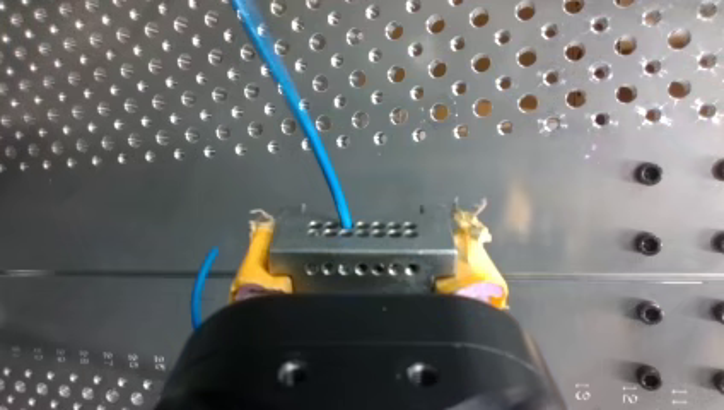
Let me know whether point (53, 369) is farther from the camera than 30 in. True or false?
false

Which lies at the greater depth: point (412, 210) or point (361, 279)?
point (412, 210)

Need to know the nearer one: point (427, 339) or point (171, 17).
point (427, 339)

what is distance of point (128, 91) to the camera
roughly 11.8 in

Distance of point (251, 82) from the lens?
roughly 10.8 in

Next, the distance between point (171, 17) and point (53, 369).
roughly 9.6 in

